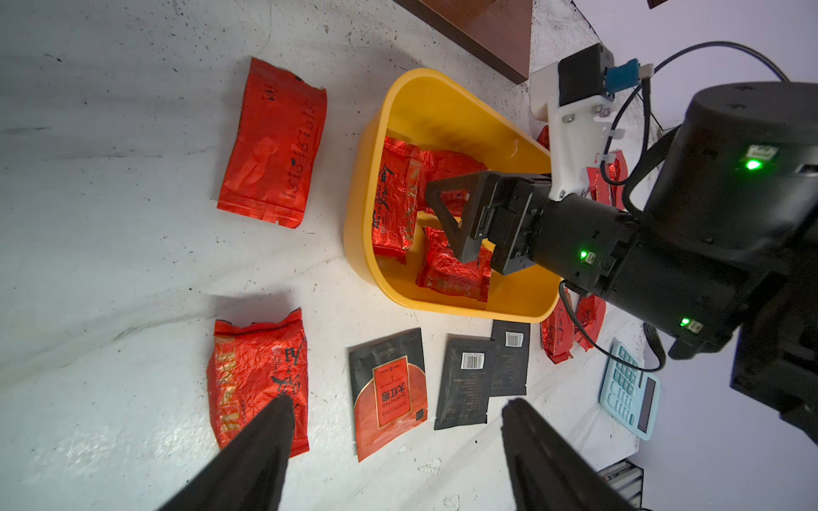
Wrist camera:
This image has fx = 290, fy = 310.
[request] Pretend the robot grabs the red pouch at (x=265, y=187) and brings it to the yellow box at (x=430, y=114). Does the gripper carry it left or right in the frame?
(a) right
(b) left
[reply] (a) right
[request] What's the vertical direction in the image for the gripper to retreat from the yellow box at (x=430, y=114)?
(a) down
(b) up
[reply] (a) down
